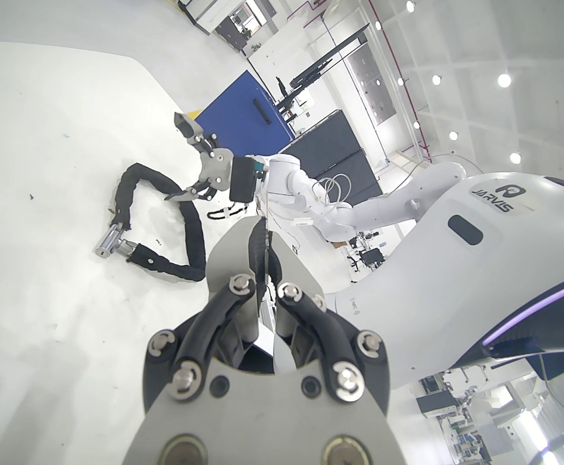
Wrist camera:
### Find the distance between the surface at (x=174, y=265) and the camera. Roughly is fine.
32 cm

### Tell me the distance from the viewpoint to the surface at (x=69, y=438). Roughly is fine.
15 cm

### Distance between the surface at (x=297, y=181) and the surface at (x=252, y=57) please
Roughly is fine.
695 cm

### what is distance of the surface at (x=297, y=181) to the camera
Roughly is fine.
46 cm

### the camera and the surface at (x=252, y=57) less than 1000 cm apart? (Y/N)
Y

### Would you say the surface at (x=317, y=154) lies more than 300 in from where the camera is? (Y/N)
N

